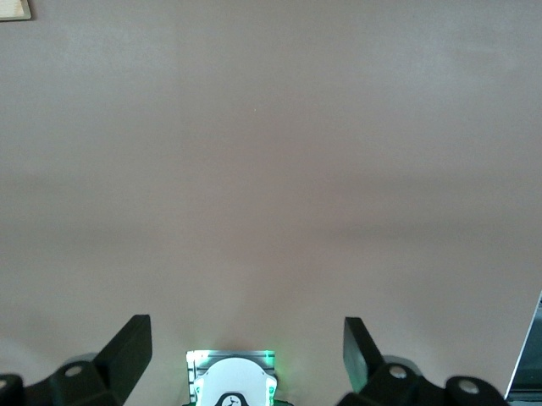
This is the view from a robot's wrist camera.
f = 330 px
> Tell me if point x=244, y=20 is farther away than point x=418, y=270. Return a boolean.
False
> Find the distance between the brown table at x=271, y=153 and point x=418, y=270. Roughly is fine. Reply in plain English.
Around 0.39 m.
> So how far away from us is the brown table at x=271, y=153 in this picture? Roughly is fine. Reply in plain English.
About 0.59 m.
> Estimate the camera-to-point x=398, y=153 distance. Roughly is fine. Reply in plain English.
That's 0.59 m.
